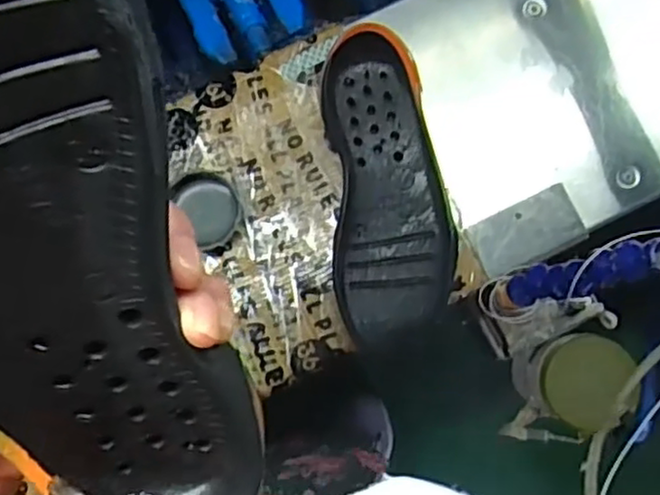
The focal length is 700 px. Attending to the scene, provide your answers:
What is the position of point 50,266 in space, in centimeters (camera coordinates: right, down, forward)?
(-7.8, 0.5, 19.5)

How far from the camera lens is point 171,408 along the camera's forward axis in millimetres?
235

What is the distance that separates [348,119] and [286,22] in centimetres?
14.0

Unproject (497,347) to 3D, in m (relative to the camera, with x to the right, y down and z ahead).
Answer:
(0.150, 0.089, 0.624)

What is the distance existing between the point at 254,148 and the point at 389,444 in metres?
0.81

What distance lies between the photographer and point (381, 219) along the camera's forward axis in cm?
53.9

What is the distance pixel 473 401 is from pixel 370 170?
849 millimetres

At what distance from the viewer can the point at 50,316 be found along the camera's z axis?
205 millimetres

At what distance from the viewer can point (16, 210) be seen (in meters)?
0.18

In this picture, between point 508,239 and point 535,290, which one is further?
point 508,239

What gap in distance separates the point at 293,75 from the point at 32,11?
420mm

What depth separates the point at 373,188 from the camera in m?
0.54

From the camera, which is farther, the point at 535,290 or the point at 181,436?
the point at 535,290

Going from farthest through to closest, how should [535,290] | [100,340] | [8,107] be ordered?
[535,290]
[100,340]
[8,107]

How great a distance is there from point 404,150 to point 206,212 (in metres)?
0.16

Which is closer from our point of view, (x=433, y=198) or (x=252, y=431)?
(x=252, y=431)

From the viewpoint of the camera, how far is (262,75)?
1.854 ft

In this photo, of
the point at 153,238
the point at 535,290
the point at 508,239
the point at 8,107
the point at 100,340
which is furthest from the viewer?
the point at 508,239

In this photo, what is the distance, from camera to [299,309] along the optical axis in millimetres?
543

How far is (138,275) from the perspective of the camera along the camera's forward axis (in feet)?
0.65

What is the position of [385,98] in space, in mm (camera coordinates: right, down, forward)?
(43, -116, 542)

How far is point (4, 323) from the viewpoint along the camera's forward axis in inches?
7.90
